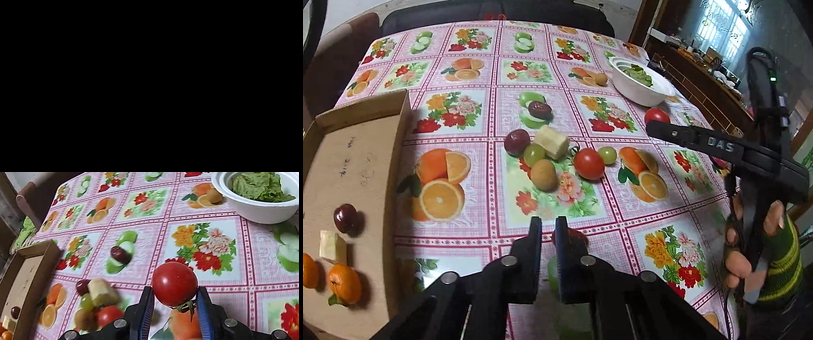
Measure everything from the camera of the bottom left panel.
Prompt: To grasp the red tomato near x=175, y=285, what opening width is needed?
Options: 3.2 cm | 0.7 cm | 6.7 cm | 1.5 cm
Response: 3.2 cm

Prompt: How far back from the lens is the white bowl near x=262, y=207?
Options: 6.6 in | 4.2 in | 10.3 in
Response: 6.6 in

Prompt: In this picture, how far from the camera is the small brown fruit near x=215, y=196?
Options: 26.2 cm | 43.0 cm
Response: 26.2 cm

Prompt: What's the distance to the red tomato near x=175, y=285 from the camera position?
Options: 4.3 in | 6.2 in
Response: 4.3 in

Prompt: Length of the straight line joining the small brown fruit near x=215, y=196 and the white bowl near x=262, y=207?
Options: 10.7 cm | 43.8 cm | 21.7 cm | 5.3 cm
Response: 10.7 cm

